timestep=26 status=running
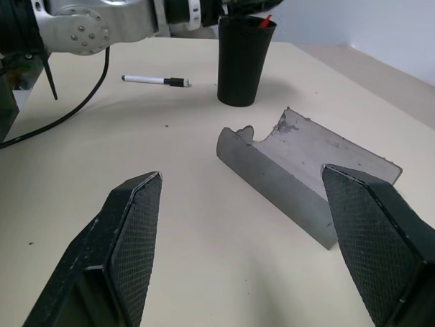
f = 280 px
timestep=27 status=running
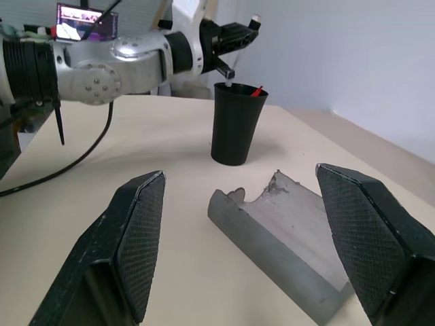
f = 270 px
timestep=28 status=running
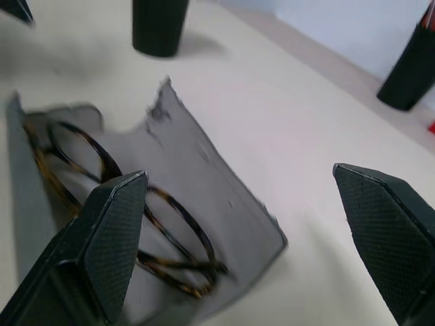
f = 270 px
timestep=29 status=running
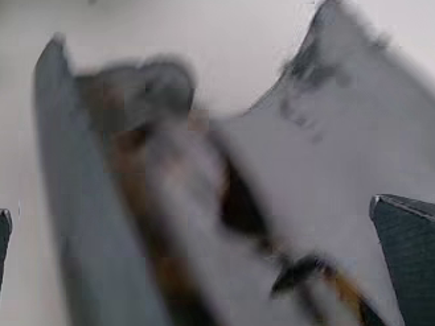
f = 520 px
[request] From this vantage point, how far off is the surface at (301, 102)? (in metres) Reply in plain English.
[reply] In this image, the depth of the surface at (301, 102) is roughly 0.188m.
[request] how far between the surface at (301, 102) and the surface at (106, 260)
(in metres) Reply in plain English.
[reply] Straight-line distance, the surface at (301, 102) to the surface at (106, 260): 0.104m.
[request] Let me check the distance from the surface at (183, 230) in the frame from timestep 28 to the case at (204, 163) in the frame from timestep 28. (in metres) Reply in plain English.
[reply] The case at (204, 163) in the frame from timestep 28 lies at a distance from the surface at (183, 230) in the frame from timestep 28 of about 0.058m.
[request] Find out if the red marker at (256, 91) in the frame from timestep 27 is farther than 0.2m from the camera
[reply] Yes
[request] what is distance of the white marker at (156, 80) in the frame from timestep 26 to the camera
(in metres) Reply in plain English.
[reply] The range from the camera to the white marker at (156, 80) in the frame from timestep 26 is 0.458m.
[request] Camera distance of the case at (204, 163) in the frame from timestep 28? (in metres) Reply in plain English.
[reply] The case at (204, 163) in the frame from timestep 28 is at a depth of 0.192m.
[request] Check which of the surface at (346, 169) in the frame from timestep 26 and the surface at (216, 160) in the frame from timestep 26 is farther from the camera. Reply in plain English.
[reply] Measured from the camera, the farther of the surface at (346, 169) in the frame from timestep 26 and the surface at (216, 160) in the frame from timestep 26 is the surface at (216, 160) in the frame from timestep 26.
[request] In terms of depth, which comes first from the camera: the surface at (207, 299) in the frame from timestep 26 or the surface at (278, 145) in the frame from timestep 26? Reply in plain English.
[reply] Of the surface at (207, 299) in the frame from timestep 26 and the surface at (278, 145) in the frame from timestep 26, the lower depth value goes to the surface at (207, 299) in the frame from timestep 26.
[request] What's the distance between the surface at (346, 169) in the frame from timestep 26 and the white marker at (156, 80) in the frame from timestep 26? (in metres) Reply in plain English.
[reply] The distance from the surface at (346, 169) in the frame from timestep 26 to the white marker at (156, 80) in the frame from timestep 26 is 0.414m.
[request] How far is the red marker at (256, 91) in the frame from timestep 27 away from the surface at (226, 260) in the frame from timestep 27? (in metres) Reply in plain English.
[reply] The red marker at (256, 91) in the frame from timestep 27 and the surface at (226, 260) in the frame from timestep 27 sit about 0.253m from each other.
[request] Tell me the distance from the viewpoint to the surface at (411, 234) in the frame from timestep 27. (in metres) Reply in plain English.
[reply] The surface at (411, 234) in the frame from timestep 27 is at a depth of 0.060m.
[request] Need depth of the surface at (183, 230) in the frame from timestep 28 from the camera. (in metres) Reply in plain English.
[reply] From the lens, the surface at (183, 230) in the frame from timestep 28 is about 0.150m away.
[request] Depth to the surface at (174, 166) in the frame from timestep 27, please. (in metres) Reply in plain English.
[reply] The range from the camera to the surface at (174, 166) in the frame from timestep 27 is 0.385m.
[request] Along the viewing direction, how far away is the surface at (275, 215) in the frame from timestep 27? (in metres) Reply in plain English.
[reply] The estimated depth of the surface at (275, 215) in the frame from timestep 27 from the camera is 0.316m.
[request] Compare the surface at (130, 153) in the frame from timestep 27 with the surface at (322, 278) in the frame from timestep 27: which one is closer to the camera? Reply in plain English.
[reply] Of the surface at (322, 278) in the frame from timestep 27 and the surface at (130, 153) in the frame from timestep 27, the one nearer the lens is the surface at (322, 278) in the frame from timestep 27.
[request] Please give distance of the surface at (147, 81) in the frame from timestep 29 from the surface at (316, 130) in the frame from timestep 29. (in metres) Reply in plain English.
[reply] From the surface at (147, 81) in the frame from timestep 29 to the surface at (316, 130) in the frame from timestep 29 it is 0.059m.
